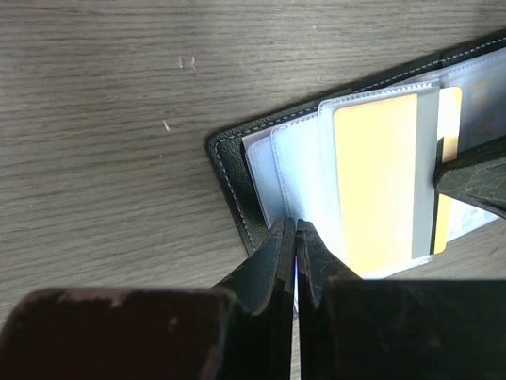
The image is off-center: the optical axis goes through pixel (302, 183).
how far away is the yellow card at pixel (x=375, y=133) from the gripper's fingertips in x, y and z? use meters and camera axes x right, y down, z forward, measuring from the fingertips.
Answer:
(0.032, -0.038, -0.003)
